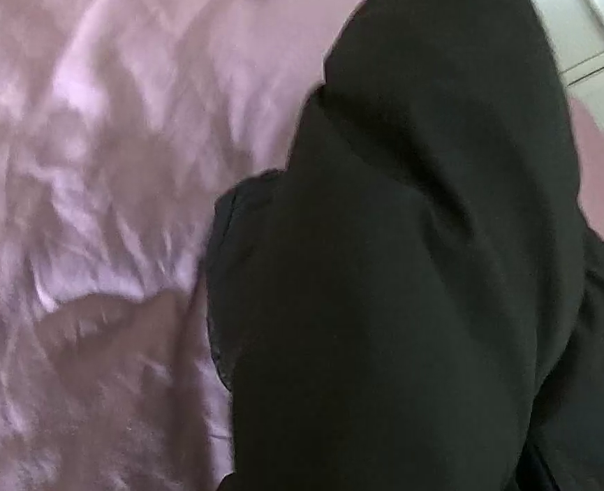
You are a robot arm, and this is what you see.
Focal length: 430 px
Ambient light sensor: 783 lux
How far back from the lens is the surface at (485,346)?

approx. 0.08 metres

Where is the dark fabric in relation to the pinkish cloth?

On top of it

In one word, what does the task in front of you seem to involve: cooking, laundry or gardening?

Laundry

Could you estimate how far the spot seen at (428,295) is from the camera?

approx. 0.08 metres

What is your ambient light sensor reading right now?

My ambient light sensor reads 783 lux.

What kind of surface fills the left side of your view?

Shiny, wrinkled pink fabric

